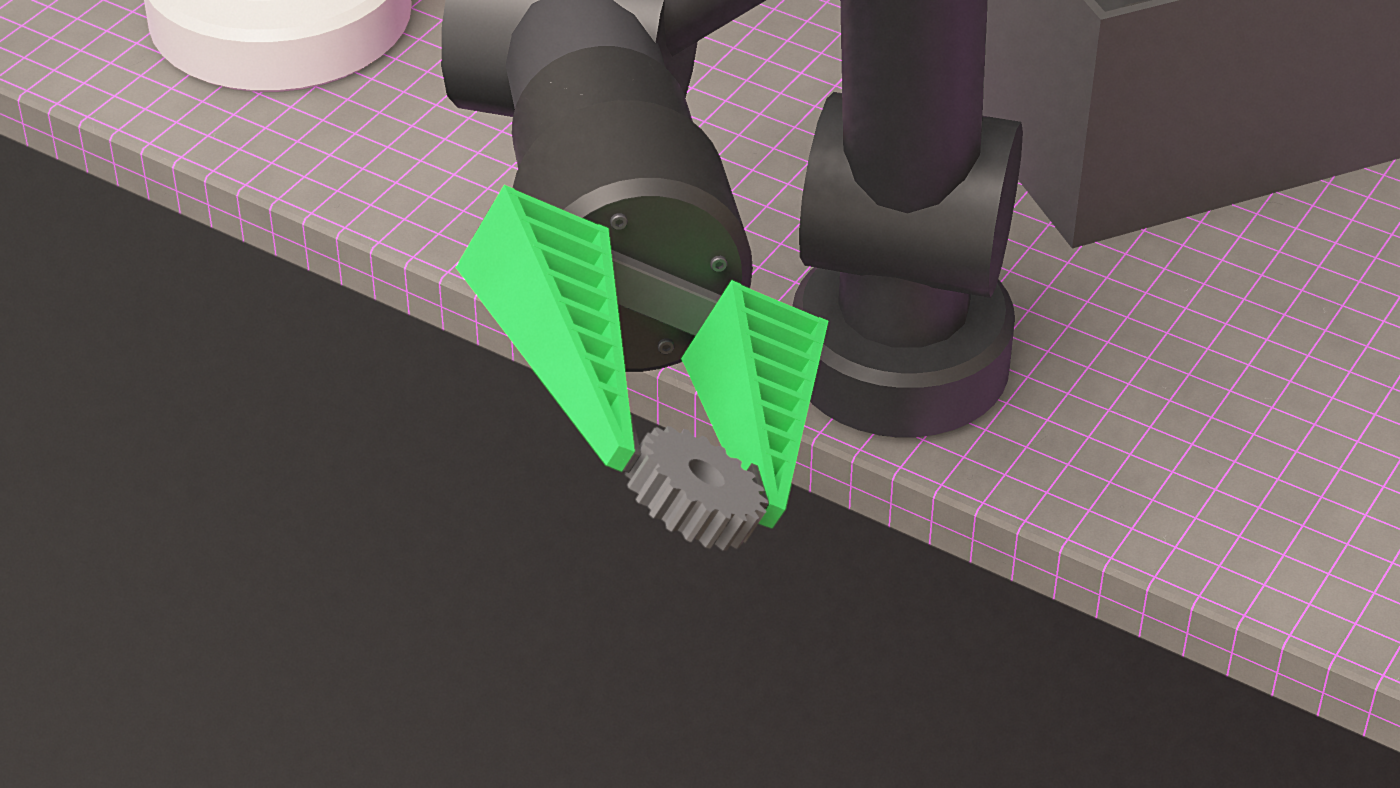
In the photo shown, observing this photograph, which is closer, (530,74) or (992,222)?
(530,74)

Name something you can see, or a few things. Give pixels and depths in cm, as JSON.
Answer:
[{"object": "gear", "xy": [697, 488], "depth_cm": 70.8}]

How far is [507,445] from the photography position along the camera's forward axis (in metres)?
2.31

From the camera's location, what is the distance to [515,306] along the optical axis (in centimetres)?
75.7

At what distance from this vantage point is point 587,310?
74.8cm

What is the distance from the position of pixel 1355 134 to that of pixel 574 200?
0.53 m

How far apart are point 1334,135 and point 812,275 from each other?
0.838 ft

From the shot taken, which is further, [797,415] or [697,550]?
[697,550]

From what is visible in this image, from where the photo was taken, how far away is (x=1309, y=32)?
1.15 meters

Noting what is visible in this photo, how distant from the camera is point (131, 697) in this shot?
6.927 ft

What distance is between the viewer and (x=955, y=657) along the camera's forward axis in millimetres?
2143

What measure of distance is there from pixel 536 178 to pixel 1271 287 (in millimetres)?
448

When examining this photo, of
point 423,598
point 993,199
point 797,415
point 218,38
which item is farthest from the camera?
point 423,598

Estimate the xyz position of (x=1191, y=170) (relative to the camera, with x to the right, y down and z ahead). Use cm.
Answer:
(21.1, -9.6, 117.2)

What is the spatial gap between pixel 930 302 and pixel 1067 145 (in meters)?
0.13

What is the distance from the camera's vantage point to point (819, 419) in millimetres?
1098

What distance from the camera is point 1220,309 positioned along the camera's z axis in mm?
1147

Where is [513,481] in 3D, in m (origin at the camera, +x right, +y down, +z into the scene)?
(-0.156, 0.073, 2.283)
